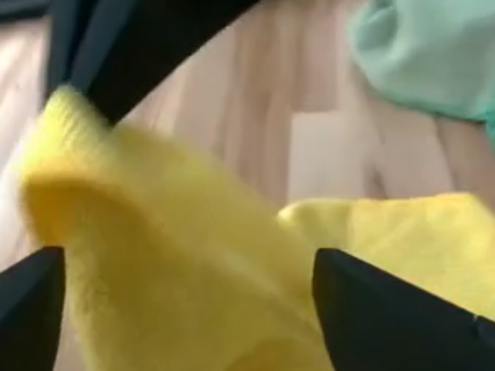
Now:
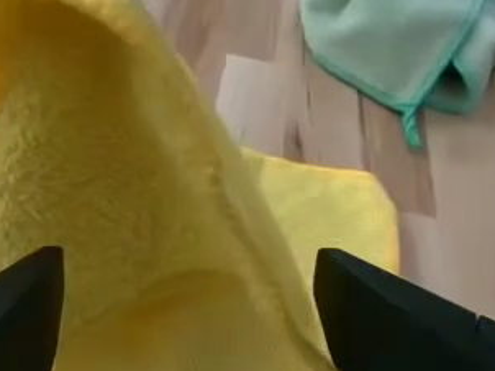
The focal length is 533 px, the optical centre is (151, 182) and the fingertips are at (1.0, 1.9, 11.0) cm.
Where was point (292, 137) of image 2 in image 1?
[372, 176]
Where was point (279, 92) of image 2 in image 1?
[350, 136]
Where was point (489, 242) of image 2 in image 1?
out of view
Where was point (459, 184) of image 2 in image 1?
out of view
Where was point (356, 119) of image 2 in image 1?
[436, 141]
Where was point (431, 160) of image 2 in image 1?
out of view
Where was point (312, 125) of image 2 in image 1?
[390, 160]
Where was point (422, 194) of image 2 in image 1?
out of view
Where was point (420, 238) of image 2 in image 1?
out of view
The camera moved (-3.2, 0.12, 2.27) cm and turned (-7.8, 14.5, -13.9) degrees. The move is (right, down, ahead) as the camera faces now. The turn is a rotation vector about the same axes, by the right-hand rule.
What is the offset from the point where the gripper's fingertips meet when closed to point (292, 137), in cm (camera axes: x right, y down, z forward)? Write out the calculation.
In image 1: (372, 176)
Lens distortion: small
Without the rotation = (372, 176) rotated by (7.8, -14.5, 13.9) degrees = (232, 141)
Shift in x = 232 - 292 = -60 px
Pixels from centre = 232 - 151 = 81 px
Depth = (focal length × move right - pixels from centre × move ahead) / shift = (533 × (-3.2) - 81 × 2.27) / (-60) = (-1705.6 - 183.87) / (-60) = -1889.47 / (-60) = 31.5 cm
Right of the camera = (x - centre x) × depth / focal length = (292 - 151) × 31.5 / 533 = 8.3 cm
Down from the camera = (y - centre y) × depth / focal length = (137 - 182) × 31.5 / 533 = -2.7 cm
From the fingertips = (right, down, depth) - fingertips = (8.3, -2.7, 31.5) - (1.0, 1.9, 11.0) = (7.3, -4.6, 20.5) cm
Between the fingers? no
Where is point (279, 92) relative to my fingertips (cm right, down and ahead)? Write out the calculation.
In image 1: (350, 136)
Lens distortion: small
Without the rotation = (350, 136) rotated by (7.8, -14.5, 13.9) degrees = (223, 99)
Shift in x = 223 - 279 = -56 px
Pixels from centre = 223 - 151 = 72 px
Depth = (focal length × move right - pixels from centre × move ahead) / shift = (533 × (-3.2) - 72 × 2.27) / (-56) = (-1705.6 - 163.44) / (-56) = -1869.04 / (-56) = 33.4 cm
Right of the camera = (x - centre x) × depth / focal length = (279 - 151) × 33.4 / 533 = 8.0 cm
Down from the camera = (y - centre y) × depth / focal length = (92 - 182) × 33.4 / 533 = -5.6 cm
From the fingertips = (right, down, depth) - fingertips = (8.0, -5.6, 33.4) - (1.0, 1.9, 11.0) = (7.0, -7.5, 22.4) cm
Between the fingers? no
